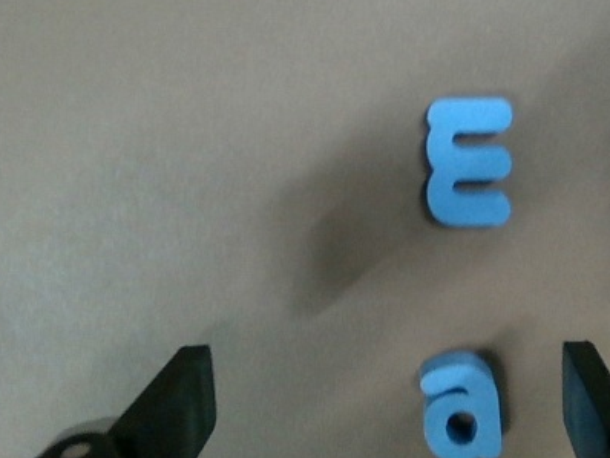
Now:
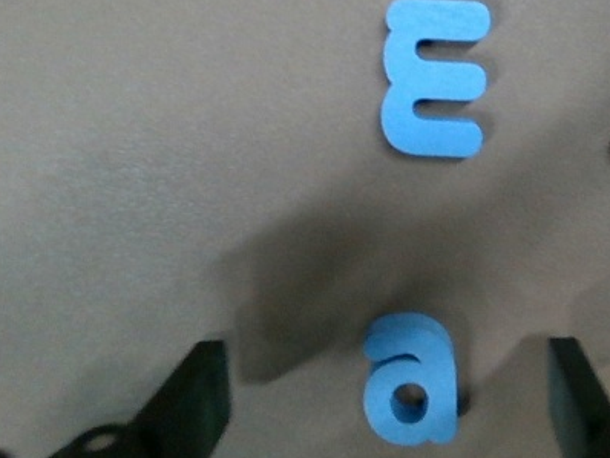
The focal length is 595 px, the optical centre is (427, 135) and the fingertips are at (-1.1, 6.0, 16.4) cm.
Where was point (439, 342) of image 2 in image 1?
[483, 375]
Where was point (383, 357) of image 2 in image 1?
[438, 391]
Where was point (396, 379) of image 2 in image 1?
[449, 409]
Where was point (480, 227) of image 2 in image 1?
[511, 277]
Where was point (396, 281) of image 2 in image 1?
[443, 326]
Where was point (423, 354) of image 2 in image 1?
[471, 386]
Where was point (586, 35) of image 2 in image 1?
[589, 117]
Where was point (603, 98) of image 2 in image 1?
[605, 168]
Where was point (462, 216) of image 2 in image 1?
[495, 269]
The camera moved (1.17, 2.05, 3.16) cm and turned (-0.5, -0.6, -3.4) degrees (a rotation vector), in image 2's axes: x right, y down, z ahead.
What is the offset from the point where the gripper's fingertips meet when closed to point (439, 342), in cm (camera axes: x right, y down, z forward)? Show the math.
In image 1: (483, 375)
Lens distortion: small
With the camera's turn undone = (483, 375) rotated by (0.5, 0.6, 3.4) degrees = (475, 372)
Parallax in x = 475 - 439 = 36 px
Pixels from centre = 475 - 427 = 48 px
Depth = (focal length * move right - pixels from centre * move ahead) / parallax = (595 * 1.17 - 48 * 3.16) / 36 = (696.15 - 151.68) / 36 = 544.47 / 36 = 15.1 cm
Right of the camera = (x - centre x) * depth / focal length = (439 - 427) * 15.1 / 595 = 0.3 cm
Down from the camera = (y - centre y) * depth / focal length = (342 - 135) * 15.1 / 595 = 5.3 cm
Offset = (right, down, depth) - fingertips = (0.3, 5.3, 15.1) - (-1.1, 6.0, 16.4) = (1.4, -0.7, -1.3) cm
Between the fingers? yes
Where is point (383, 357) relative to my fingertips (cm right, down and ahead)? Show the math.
In image 1: (438, 391)
Lens distortion: small
With the camera's turn undone = (438, 391) rotated by (0.5, 0.6, 3.4) degrees = (429, 385)
Parallax in x = 429 - 383 = 46 px
Pixels from centre = 429 - 427 = 2 px
Depth = (focal length * move right - pixels from centre * move ahead) / parallax = (595 * 1.17 - 2 * 3.16) / 46 = (696.15 - 6.32) / 46 = 689.83 / 46 = 15.0 cm
Right of the camera = (x - centre x) * depth / focal length = (383 - 427) * 15.0 / 595 = -1.1 cm
Down from the camera = (y - centre y) * depth / focal length = (357 - 135) * 15.0 / 595 = 5.6 cm
Offset = (right, down, depth) - fingertips = (-1.1, 5.6, 15.0) - (-1.1, 6.0, 16.4) = (0.0, -0.4, -1.4) cm
Between the fingers? yes
